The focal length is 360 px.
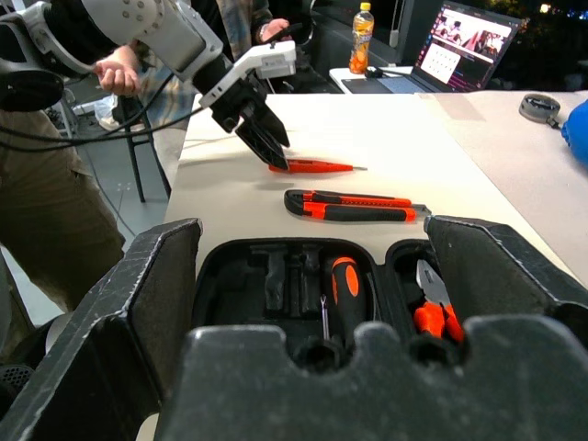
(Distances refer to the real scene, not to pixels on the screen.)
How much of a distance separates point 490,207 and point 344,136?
0.704 ft

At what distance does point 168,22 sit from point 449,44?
77.9 cm

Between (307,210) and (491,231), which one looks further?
(307,210)

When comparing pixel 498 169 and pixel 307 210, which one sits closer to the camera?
pixel 307 210

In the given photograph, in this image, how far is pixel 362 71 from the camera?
1098 millimetres

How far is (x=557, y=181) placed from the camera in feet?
1.428

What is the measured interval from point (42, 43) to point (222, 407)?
0.378 m

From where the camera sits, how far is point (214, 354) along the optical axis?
0.046 m

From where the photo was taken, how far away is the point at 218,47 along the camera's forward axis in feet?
1.160

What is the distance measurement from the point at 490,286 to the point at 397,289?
0.209 meters

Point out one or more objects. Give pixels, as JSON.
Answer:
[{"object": "person", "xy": [54, 202]}]

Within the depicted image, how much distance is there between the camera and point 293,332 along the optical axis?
25.6cm

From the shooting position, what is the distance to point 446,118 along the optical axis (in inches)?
22.73

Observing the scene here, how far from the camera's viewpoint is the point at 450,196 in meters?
0.406

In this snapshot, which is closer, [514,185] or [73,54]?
[73,54]

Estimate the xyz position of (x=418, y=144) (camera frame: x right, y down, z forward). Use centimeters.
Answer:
(18.0, -10.1, 50.2)

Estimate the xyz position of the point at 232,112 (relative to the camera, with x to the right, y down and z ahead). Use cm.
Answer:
(-5.9, -11.1, 38.2)

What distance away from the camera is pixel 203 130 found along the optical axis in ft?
1.706
